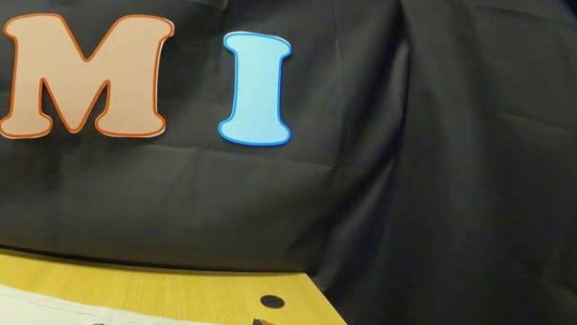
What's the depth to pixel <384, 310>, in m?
~0.799 meters.
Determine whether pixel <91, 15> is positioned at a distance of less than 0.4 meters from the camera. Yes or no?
No.
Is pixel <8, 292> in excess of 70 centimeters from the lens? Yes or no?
No.
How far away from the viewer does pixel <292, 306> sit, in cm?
~58.7 centimeters.
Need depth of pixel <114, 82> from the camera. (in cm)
~51.1 centimeters.
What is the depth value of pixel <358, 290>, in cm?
~87.4 centimeters.
